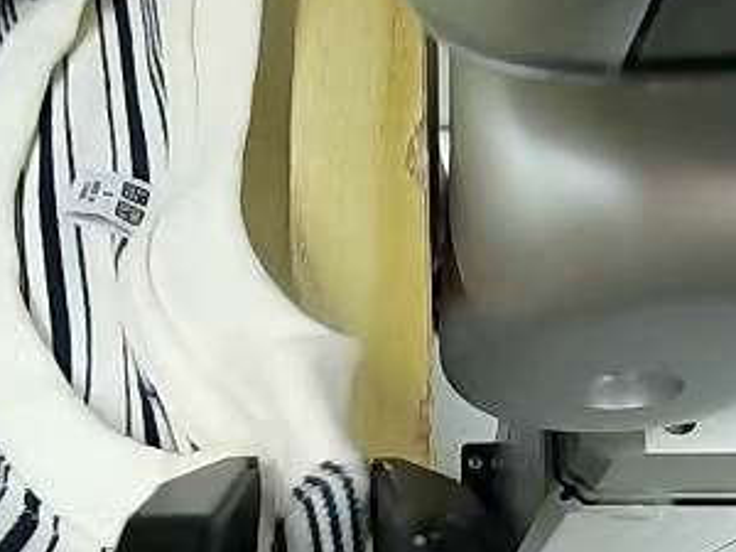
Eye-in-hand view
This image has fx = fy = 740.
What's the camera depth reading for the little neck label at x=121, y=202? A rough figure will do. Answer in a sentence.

The little neck label at x=121, y=202 has a depth from the camera of 15cm.

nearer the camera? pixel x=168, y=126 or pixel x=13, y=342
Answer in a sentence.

Between pixel x=13, y=342 and pixel x=168, y=126, the nearer to the camera turns out to be pixel x=13, y=342.

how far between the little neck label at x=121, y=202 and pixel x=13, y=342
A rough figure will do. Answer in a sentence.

The segment joining the little neck label at x=121, y=202 and pixel x=13, y=342 has a length of 4cm.

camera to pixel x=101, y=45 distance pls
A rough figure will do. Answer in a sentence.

Measured from the camera, pixel x=101, y=45 is 17cm away.

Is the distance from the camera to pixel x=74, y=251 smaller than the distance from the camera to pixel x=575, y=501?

yes

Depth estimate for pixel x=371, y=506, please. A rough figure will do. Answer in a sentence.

By my estimate, pixel x=371, y=506 is 9cm from the camera.

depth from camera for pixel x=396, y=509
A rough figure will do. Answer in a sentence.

In this image, the depth of pixel x=396, y=509 is roughly 8cm.

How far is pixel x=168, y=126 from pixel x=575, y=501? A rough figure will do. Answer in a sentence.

Between pixel x=168, y=126 and pixel x=575, y=501, the distance is 20cm.

